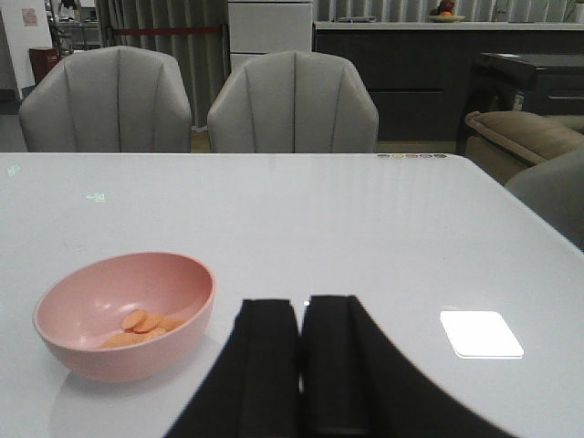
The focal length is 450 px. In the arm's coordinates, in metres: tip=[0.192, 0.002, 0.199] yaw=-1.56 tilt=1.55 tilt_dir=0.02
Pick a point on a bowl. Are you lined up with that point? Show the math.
Bowl: pixel (82, 310)
Going straight down, the gripper lands at: (300, 332)
Gap right in the picture ≈ -0.189 m
Gap up in the picture ≈ 0.226 m
Picture right, in the arm's axes = (cos(yaw), sin(yaw)) = (cos(-1.56), sin(-1.56)) = (0.011, -1.000)
Picture up, in the arm's axes = (-sin(yaw), cos(yaw)) = (1.000, 0.011)
Move = gap right × picture right + gap up × picture up = -0.189 × (0.011, -1.000) + 0.226 × (1.000, 0.011) = (0.224, 0.191) m
New position = tip + move = (0.192, 0.002) + (0.224, 0.191) = (0.416, 0.193) m
Distance to move = √(0.224² + 0.191²) = 0.294 m
Lined up (within 0.02 m)? 0.294 ≥ 0.02, so no
